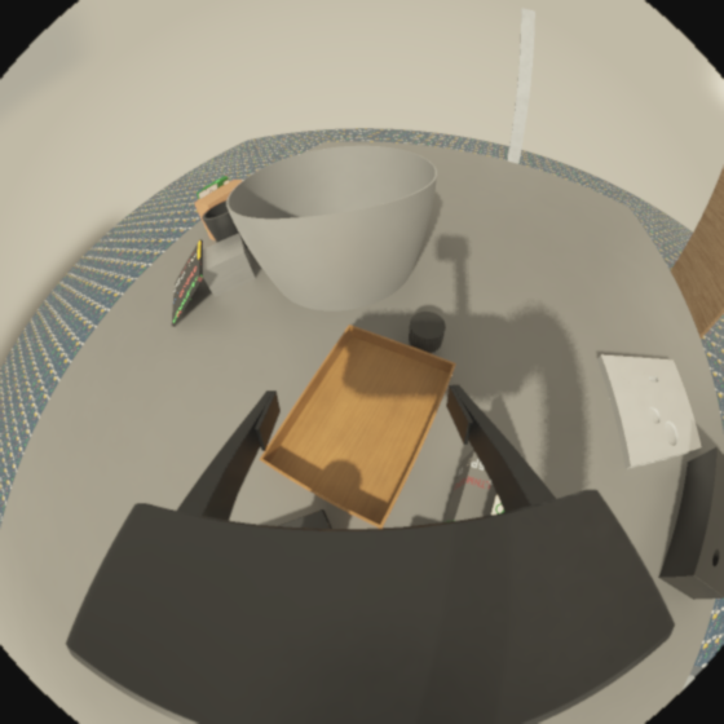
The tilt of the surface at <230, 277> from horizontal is 90 deg.
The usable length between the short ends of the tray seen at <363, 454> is 15.4 cm.
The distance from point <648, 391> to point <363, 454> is 34.7 cm.
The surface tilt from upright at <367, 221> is 3 deg.
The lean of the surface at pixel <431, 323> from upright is 90 deg.
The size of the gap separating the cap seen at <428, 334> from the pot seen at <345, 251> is 5.0 cm.
